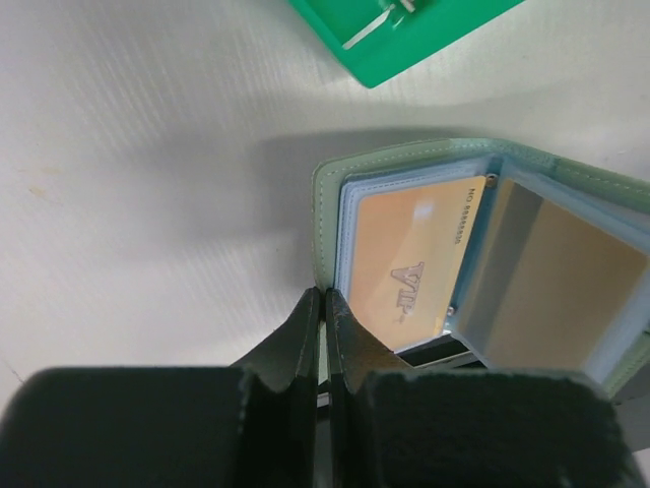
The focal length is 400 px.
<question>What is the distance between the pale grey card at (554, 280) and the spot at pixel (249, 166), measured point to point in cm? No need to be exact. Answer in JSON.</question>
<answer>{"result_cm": 13}</answer>
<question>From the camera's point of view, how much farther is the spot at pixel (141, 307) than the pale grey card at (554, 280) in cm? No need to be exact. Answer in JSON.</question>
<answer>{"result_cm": 5}</answer>
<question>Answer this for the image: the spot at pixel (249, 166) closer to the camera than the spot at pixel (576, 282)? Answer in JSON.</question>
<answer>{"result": false}</answer>
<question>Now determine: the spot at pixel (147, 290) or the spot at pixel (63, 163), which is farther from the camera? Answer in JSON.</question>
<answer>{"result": "spot at pixel (147, 290)"}</answer>
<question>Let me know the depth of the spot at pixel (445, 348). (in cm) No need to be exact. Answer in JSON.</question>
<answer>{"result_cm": 25}</answer>
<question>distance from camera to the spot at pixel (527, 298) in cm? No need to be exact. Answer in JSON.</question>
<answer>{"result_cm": 16}</answer>
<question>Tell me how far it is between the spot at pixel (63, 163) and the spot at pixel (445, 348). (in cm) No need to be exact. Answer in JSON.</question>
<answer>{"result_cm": 22}</answer>
